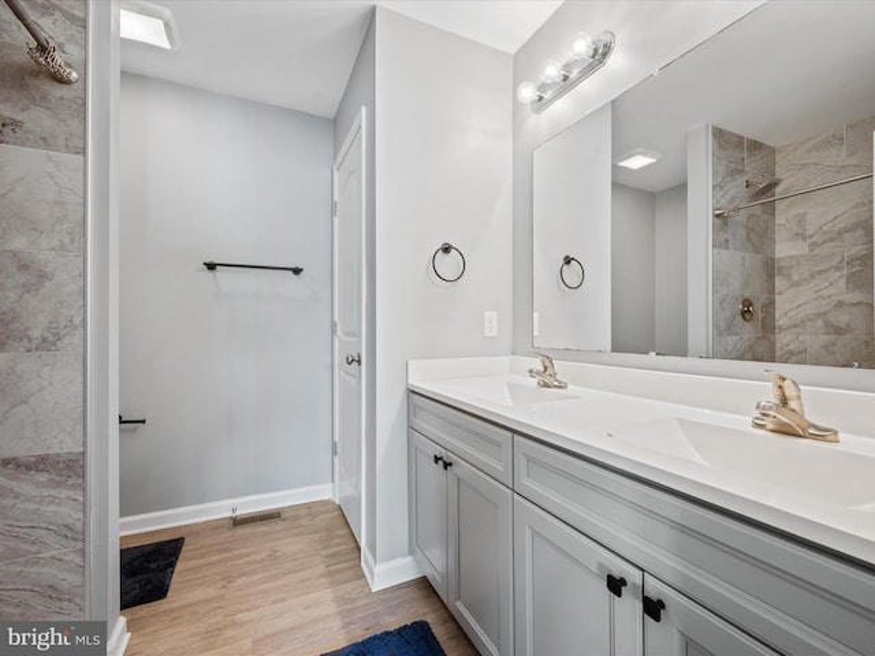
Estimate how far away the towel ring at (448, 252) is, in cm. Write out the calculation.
Endpoints: (448, 242), (448, 283)
True span ≈ 19.0 cm
Apparent span = 283 - 242 = 41 px
Focal length ≈ 400 px
Depth = focal length · true span / apparent span = 400 · 19.0 / 41 = 185.4 cm
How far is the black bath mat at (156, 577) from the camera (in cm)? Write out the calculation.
Endpoints: (183, 537), (121, 610)
True span ≈ 44.4 cm
Apparent span = √((183 - 121)² + (610 - 537)²) = 96 px
Depth = focal length · true span / apparent span = 400 · 44.4 / 96 = 185.0 cm
